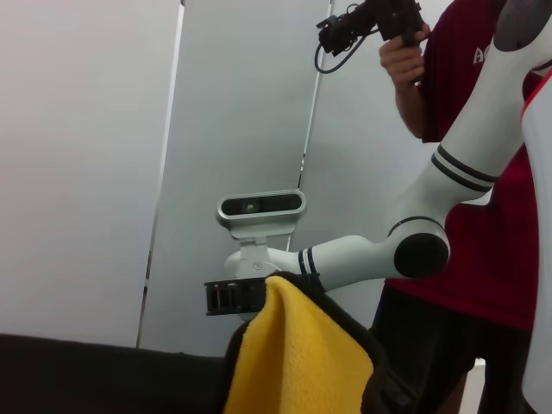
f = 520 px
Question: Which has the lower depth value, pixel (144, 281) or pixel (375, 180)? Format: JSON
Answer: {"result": "pixel (144, 281)"}

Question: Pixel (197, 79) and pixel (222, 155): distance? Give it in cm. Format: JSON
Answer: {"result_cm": 15.4}

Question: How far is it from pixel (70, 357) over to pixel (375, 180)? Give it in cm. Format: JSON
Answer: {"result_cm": 87.4}

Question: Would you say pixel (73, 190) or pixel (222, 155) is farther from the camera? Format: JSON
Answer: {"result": "pixel (222, 155)"}

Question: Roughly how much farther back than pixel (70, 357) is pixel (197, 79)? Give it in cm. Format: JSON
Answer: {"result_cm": 19.4}

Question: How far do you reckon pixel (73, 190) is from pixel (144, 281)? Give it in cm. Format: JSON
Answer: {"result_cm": 19.9}

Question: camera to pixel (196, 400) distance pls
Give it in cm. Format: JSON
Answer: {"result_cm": 73.4}

